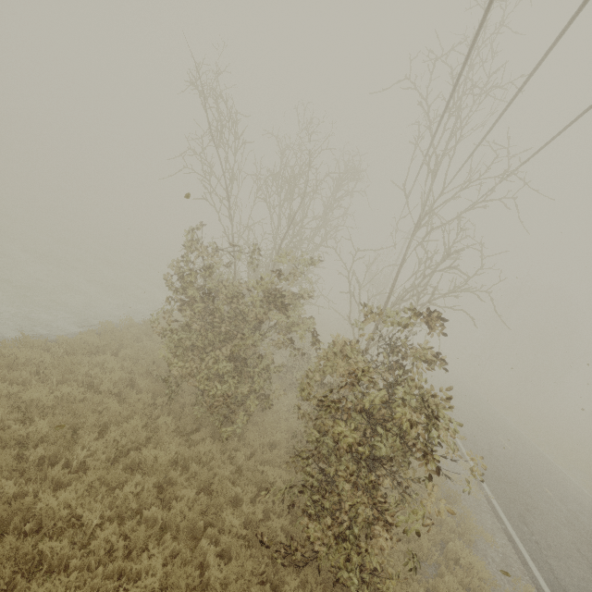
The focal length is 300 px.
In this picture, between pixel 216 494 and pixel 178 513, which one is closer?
pixel 178 513

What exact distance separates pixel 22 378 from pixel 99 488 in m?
4.31

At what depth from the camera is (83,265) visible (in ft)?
71.8

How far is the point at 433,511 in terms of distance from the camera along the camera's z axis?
8.75 meters

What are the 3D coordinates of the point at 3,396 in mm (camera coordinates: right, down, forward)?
(-6970, 2389, 7047)

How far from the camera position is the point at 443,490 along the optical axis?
10.7 m

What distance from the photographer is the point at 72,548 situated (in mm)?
4922

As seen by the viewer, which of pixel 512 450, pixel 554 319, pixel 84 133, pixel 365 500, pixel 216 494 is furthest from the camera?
pixel 84 133

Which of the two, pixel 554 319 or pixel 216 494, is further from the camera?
pixel 554 319

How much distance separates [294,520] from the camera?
7.18 metres

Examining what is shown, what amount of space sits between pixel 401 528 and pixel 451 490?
10.1ft

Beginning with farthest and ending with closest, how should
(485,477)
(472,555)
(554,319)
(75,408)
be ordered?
1. (554,319)
2. (485,477)
3. (472,555)
4. (75,408)

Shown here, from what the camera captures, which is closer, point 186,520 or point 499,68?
point 186,520

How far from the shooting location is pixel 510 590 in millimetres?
7473

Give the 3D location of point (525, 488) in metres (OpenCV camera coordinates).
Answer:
(10.00, 8.39, 12.88)

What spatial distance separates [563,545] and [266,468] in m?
10.7

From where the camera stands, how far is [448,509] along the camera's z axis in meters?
3.61

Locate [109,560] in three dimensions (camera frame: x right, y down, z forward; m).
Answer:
(-3.06, 4.34, 4.86)

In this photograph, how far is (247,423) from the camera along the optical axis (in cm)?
953
